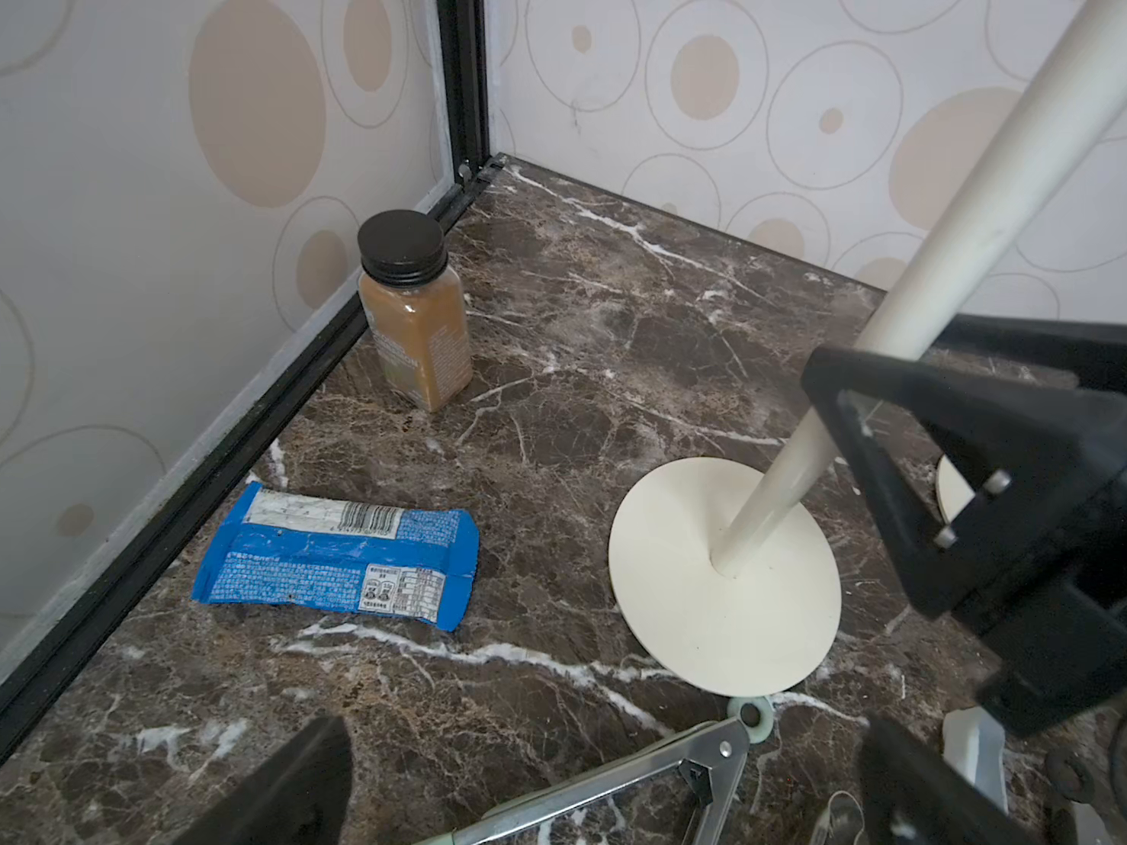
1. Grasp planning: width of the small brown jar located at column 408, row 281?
About 52 millimeters.
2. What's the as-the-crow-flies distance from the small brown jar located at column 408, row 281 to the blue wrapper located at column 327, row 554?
Around 138 millimeters.
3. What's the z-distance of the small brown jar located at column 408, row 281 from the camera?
That's 259 millimeters.
